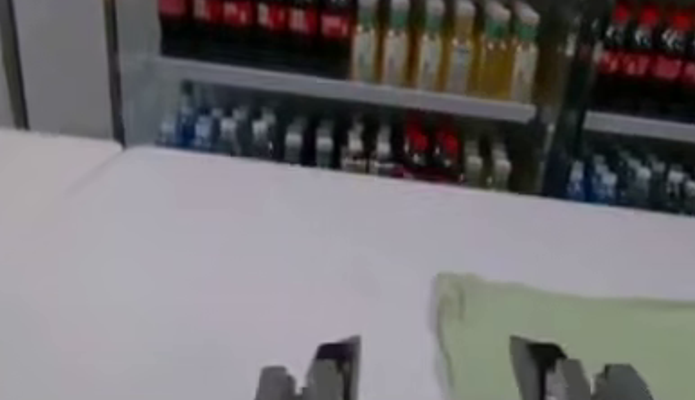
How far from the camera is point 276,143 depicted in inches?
57.53

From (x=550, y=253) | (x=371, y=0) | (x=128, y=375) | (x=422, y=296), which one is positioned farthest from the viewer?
(x=371, y=0)

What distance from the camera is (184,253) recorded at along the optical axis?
1.657ft

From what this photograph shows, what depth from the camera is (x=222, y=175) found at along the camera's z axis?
2.109ft

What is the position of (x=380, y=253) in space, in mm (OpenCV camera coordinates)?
(31, 47, 530)

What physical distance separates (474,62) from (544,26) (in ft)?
0.574

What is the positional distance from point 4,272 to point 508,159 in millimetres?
1218

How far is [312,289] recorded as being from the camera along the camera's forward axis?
1.547 ft

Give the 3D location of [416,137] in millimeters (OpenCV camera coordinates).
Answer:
(169, -148, 1420)

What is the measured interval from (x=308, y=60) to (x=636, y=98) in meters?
0.769

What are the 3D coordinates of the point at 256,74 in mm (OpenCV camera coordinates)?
(-196, -273, 1331)

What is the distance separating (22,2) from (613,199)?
6.054 ft

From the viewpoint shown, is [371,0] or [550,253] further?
[371,0]

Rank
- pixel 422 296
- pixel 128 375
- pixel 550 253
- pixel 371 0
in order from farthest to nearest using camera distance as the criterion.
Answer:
pixel 371 0 → pixel 550 253 → pixel 422 296 → pixel 128 375

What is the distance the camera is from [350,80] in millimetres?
1362

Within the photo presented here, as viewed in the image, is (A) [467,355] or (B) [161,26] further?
(B) [161,26]

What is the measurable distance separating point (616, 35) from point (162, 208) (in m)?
1.115

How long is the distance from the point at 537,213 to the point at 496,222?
6.3 centimetres

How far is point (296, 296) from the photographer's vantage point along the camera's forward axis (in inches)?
18.21

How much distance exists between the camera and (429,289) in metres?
0.484

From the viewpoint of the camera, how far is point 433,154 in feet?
4.686

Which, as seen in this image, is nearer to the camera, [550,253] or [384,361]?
[384,361]

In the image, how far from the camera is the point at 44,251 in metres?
0.489
